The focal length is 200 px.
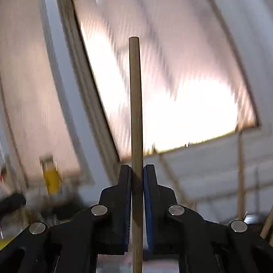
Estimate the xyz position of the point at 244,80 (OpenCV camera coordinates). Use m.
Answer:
(0.198, -0.098, 0.323)

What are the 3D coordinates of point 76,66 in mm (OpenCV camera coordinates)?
(-122, -139, 379)

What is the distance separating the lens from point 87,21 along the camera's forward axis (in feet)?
1.43

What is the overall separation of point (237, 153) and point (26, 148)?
0.56m

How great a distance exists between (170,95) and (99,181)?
222 millimetres

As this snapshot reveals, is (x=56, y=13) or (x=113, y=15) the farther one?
(x=113, y=15)

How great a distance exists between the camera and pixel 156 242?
70mm

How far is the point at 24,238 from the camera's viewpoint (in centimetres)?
6.1

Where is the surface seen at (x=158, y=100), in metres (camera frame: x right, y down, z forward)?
(0.045, -0.073, 0.407)

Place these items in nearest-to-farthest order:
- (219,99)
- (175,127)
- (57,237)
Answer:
(57,237) → (219,99) → (175,127)

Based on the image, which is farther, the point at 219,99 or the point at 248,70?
the point at 219,99

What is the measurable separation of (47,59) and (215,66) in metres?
0.39

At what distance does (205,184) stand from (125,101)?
0.798 feet

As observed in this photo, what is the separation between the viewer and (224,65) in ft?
1.09

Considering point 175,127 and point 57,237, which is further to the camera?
point 175,127

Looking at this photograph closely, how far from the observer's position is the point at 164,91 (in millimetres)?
397

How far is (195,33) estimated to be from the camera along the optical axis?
1.124 feet

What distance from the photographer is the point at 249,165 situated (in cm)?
28.7

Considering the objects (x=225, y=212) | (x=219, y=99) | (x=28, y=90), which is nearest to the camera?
(x=225, y=212)

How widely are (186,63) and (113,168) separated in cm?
26.2

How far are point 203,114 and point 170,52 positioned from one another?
0.463ft

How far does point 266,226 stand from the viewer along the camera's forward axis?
0.15 meters

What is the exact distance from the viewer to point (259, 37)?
0.24m
